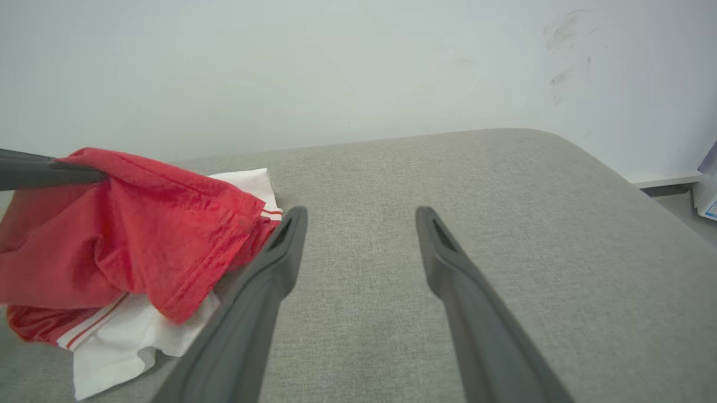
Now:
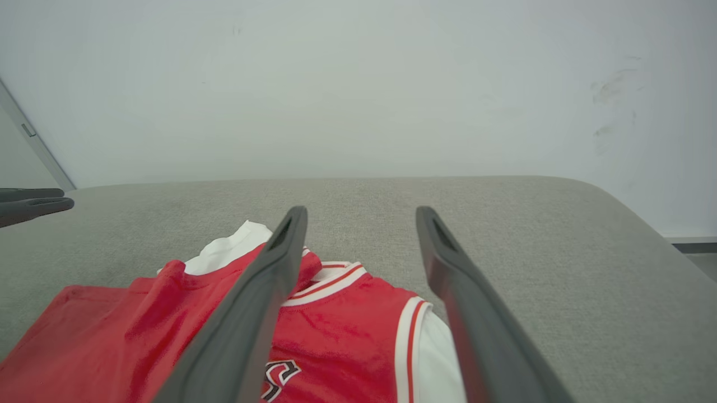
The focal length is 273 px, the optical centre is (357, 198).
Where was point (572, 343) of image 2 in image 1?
[535, 297]
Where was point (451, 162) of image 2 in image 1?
[408, 124]
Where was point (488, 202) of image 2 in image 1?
[443, 157]
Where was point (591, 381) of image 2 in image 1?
[559, 336]
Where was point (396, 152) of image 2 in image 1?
[348, 118]
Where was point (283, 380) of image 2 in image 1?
hidden
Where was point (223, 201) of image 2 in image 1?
hidden
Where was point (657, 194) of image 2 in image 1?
[613, 141]
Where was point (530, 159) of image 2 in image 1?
[488, 114]
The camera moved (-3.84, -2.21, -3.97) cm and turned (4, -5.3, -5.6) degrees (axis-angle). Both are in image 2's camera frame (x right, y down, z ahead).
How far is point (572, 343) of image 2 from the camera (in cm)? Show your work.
Match in image 1: (535, 297)
Lens distortion: too large to triangulate
Estimated depth ≈ 22.0 cm
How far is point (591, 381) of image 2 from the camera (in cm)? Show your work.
Match in image 1: (559, 336)
Lens distortion: too large to triangulate
Estimated depth ≈ 19.6 cm
